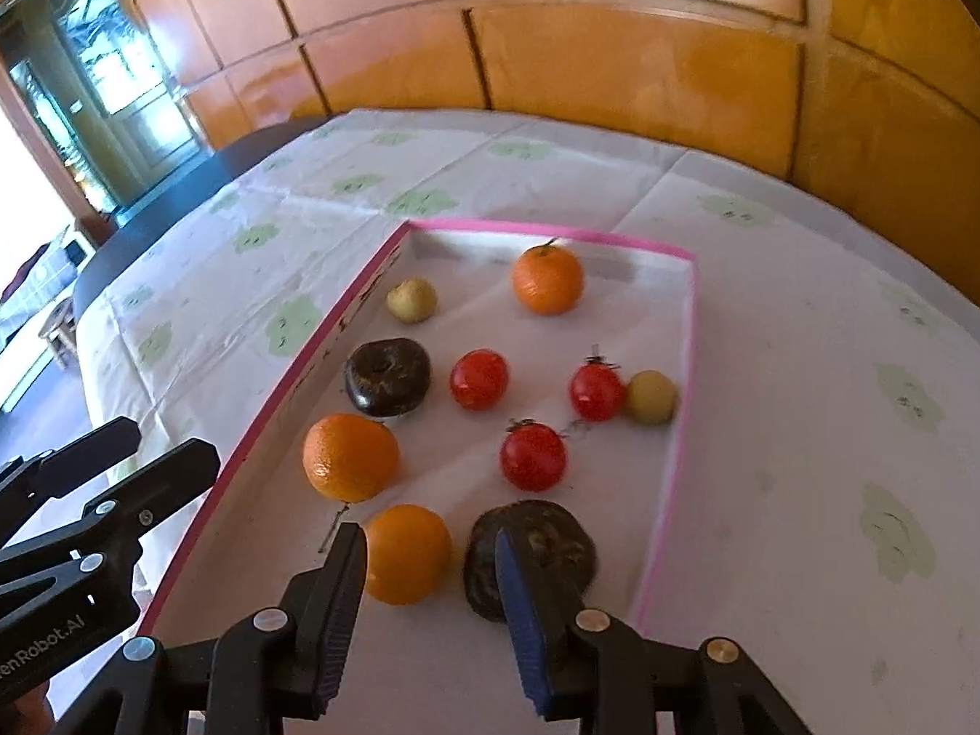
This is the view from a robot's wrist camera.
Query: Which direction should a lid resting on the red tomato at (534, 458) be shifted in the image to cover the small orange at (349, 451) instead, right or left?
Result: left
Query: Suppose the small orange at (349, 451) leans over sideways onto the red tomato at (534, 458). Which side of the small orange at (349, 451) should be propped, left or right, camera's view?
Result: right
